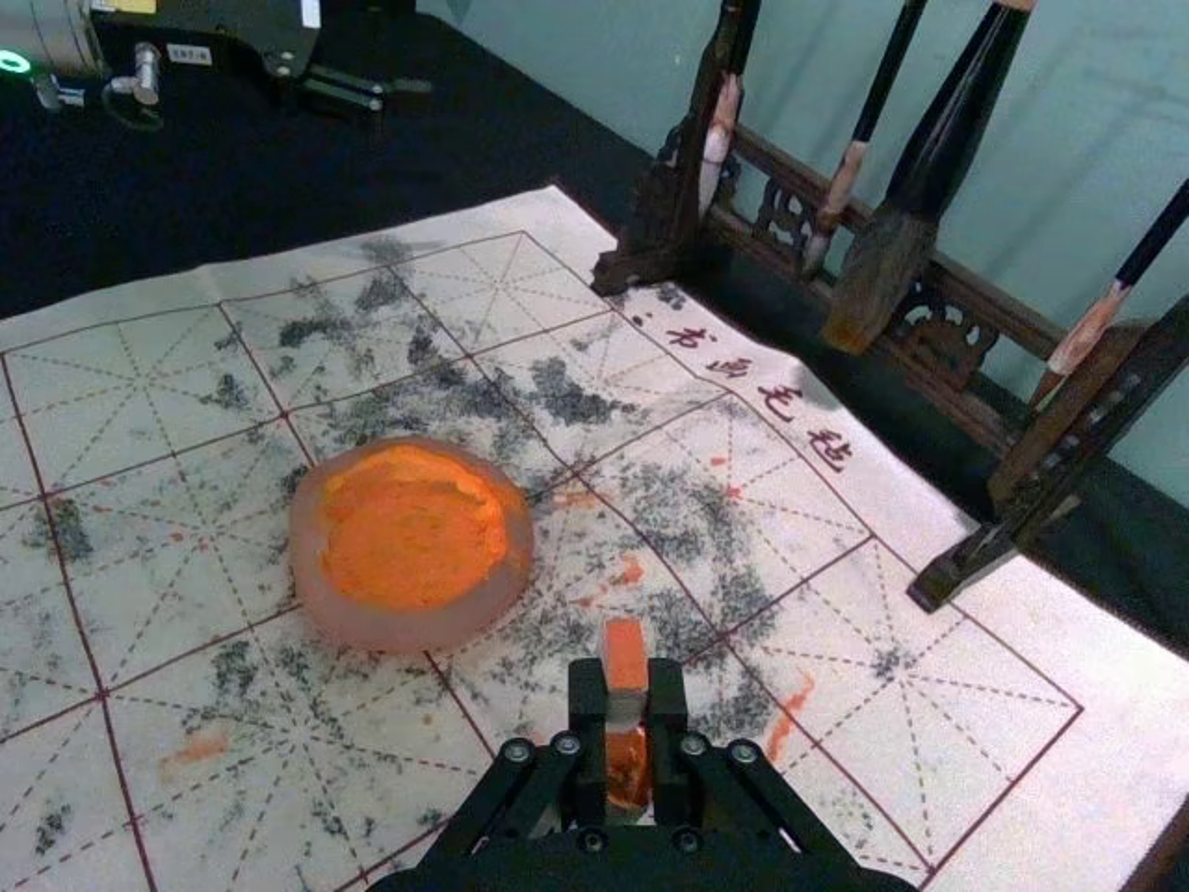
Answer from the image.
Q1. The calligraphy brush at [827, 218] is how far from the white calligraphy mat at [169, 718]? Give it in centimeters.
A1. 32.8 cm

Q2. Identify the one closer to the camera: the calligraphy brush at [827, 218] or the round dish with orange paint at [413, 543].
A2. the round dish with orange paint

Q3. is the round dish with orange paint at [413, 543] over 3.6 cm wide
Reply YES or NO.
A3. YES

